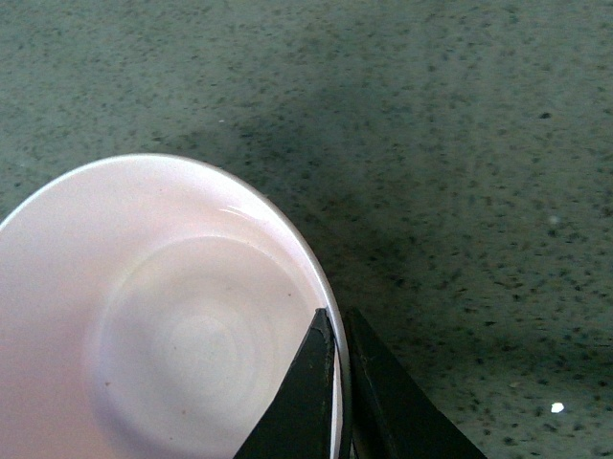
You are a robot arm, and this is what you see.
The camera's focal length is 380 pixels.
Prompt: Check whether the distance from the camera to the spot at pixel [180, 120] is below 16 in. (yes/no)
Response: Yes.

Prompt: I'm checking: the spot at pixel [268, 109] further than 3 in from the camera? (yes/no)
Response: Yes.

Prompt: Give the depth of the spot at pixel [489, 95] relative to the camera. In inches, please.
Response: Roughly 5 in.

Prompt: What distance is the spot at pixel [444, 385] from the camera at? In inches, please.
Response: Roughly 5 in.

